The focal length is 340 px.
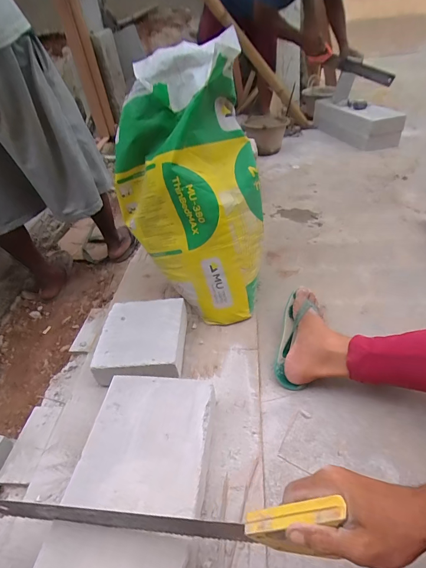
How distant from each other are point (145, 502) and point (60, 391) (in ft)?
1.19

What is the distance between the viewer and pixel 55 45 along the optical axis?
1618 millimetres

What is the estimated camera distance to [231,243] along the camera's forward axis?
0.73 metres

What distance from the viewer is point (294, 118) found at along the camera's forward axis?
1924mm

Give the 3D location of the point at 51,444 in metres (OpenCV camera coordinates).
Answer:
(-0.297, 0.295, 0.621)

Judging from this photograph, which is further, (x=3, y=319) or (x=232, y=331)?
(x=3, y=319)

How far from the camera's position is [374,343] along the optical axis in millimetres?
598

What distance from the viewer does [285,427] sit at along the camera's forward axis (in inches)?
24.21

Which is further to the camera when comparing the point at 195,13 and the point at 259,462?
the point at 195,13

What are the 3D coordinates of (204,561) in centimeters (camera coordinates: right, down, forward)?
(-1.2, 38.6, 47.0)

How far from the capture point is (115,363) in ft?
2.16

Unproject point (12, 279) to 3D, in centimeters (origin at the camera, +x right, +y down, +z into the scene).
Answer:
(-70.3, -1.6, 118.5)

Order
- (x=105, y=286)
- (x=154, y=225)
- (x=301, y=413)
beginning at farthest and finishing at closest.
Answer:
(x=105, y=286) → (x=154, y=225) → (x=301, y=413)

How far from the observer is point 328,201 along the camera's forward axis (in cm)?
126.4

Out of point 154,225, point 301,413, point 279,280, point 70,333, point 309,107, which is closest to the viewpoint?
point 301,413

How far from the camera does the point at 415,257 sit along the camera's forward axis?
973 mm

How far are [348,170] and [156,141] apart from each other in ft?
3.55

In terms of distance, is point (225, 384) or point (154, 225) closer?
point (225, 384)

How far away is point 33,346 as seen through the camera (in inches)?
41.67

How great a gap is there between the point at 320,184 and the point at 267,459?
113.9 centimetres

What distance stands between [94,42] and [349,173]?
49.23 inches

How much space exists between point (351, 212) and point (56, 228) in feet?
3.79

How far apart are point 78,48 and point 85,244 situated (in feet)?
2.93
